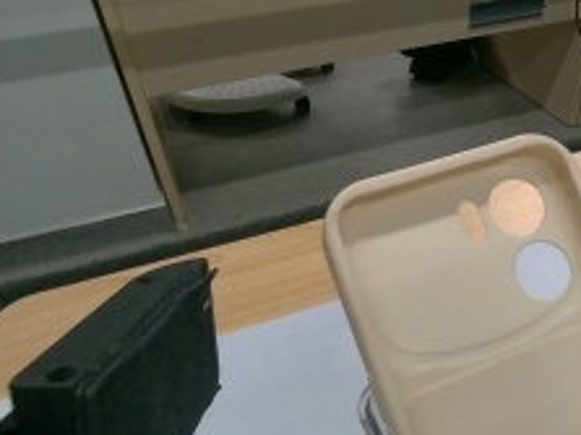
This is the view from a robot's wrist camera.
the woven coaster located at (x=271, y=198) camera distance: not in view
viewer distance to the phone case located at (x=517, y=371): 6 inches
